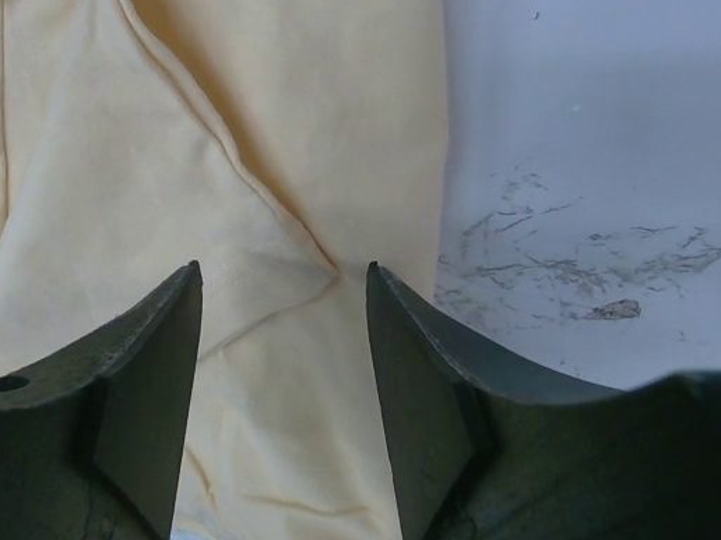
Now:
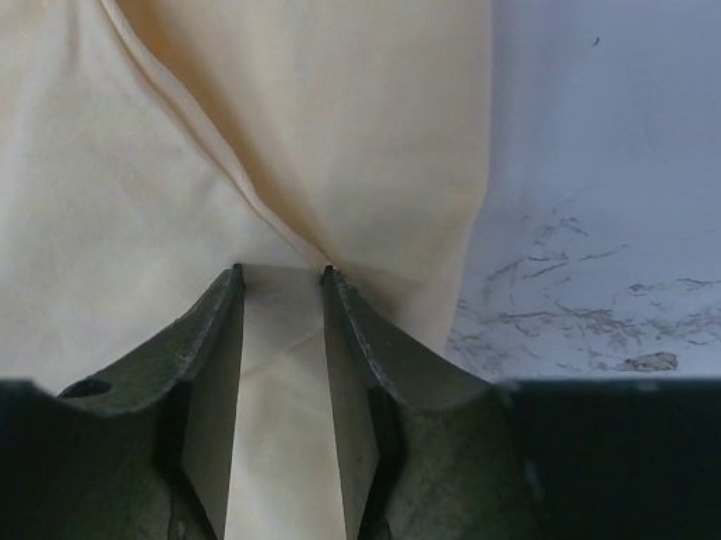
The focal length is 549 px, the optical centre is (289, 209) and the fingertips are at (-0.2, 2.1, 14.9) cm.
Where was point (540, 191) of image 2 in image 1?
[501, 150]
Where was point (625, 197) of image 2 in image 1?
[575, 153]
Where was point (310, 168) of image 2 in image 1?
[290, 132]
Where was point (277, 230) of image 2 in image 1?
[258, 192]
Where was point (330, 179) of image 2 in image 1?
[308, 142]
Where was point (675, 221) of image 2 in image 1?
[622, 173]
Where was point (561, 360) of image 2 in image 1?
[535, 311]
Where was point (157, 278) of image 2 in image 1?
[165, 234]
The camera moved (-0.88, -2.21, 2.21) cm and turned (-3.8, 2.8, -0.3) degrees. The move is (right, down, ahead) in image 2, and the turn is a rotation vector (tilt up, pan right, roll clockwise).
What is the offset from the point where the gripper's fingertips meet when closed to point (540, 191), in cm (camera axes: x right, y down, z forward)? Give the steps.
In image 1: (501, 150)
Lens distortion: small
Corrected for the turn = (501, 150) rotated by (3.8, -2.8, 0.3) degrees = (473, 115)
Shift in y = 115 - 191 = -76 px
Pixels from centre = 115 - 209 = -94 px
Depth = (focal length × move down - pixels from centre × move ahead) / shift = (549 × (-2.21) - (-94) × 2.21) / (-76) = (-1213.29 - (-207.74)) / (-76) = -1005.55 / (-76) = 13.2 cm
Right of the camera = (x - centre x) × depth / focal length = (540 - 289) × 13.2 / 549 = 6.0 cm
Down from the camera = (y - centre y) × depth / focal length = (191 - 209) × 13.2 / 549 = -0.4 cm
Offset = (right, down, depth) - fingertips = (6.0, -0.4, 13.2) - (-0.2, 2.1, 14.9) = (6.2, -2.5, -1.7) cm
If I closed now, would that point be between the fingertips? no
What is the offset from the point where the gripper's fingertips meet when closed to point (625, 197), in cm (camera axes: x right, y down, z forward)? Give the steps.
In image 1: (575, 153)
Lens distortion: small
Corrected for the turn = (575, 153) rotated by (3.8, -2.8, 0.3) degrees = (544, 119)
Shift in x = 544 - 625 = -81 px
Pixels from centre = 544 - 289 = 255 px
Depth = (focal length × move right - pixels from centre × move ahead) / shift = (549 × (-0.88) - 255 × 2.21) / (-81) = (-483.12 - 563.55) / (-81) = -1046.67 / (-81) = 12.9 cm
Right of the camera = (x - centre x) × depth / focal length = (625 - 289) × 12.9 / 549 = 7.9 cm
Down from the camera = (y - centre y) × depth / focal length = (197 - 209) × 12.9 / 549 = -0.3 cm
Offset = (right, down, depth) - fingertips = (7.9, -0.3, 12.9) - (-0.2, 2.1, 14.9) = (8.1, -2.4, -2.0) cm
If I closed now, would that point be between the fingertips? no
